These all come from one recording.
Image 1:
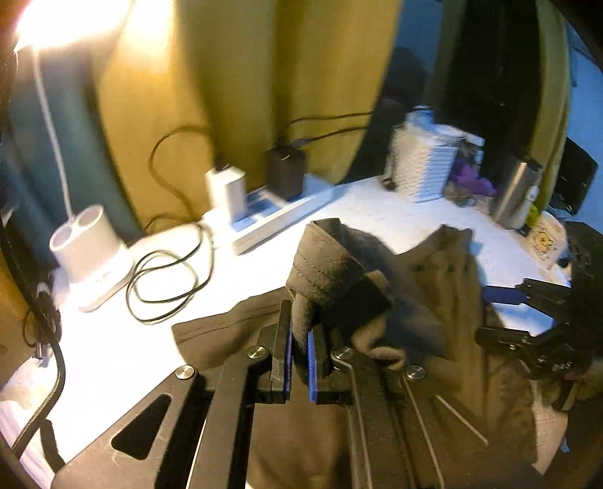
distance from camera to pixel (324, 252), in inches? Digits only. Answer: 3.8
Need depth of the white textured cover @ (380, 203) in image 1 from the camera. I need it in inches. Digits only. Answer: 14.6
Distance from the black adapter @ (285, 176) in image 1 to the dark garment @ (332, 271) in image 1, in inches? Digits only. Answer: 8.3
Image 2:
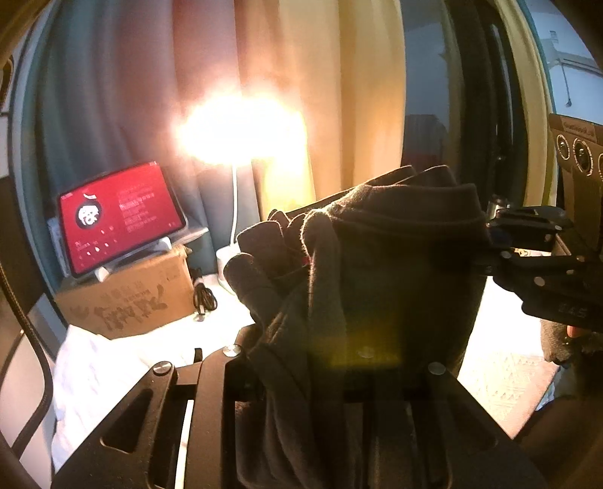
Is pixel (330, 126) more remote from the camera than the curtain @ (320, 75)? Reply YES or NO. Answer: YES
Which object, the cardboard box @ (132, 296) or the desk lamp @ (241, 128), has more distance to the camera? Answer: desk lamp
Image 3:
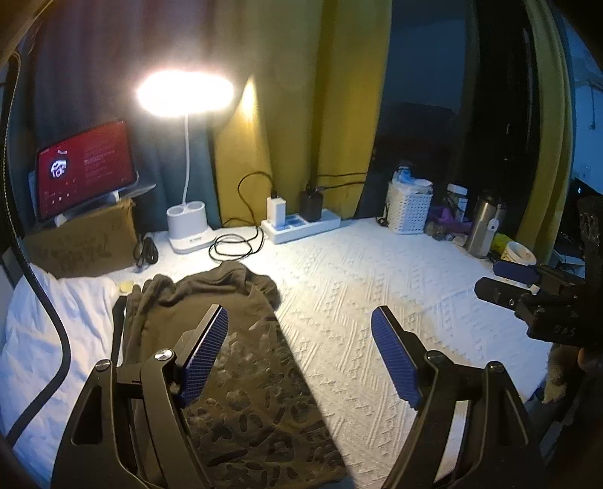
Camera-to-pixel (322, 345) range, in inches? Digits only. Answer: 11.4
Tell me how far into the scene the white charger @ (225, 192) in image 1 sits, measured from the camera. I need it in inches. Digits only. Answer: 9.5
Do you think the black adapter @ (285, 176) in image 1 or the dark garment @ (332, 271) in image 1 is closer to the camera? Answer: dark garment
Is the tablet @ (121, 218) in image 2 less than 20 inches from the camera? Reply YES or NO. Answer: YES
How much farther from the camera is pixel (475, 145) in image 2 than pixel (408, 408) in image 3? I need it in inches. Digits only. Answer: 26.8
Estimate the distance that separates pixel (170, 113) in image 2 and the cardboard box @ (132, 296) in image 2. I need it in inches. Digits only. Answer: 13.1
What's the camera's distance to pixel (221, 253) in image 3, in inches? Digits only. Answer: 17.6
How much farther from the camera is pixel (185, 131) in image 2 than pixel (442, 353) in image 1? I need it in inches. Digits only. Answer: 7.0
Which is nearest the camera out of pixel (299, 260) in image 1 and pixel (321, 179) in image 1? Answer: pixel (299, 260) in image 1
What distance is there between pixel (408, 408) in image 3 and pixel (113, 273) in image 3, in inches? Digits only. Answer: 21.1
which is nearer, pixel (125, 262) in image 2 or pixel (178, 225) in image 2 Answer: pixel (125, 262) in image 2
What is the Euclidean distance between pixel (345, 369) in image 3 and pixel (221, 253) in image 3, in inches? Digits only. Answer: 12.6
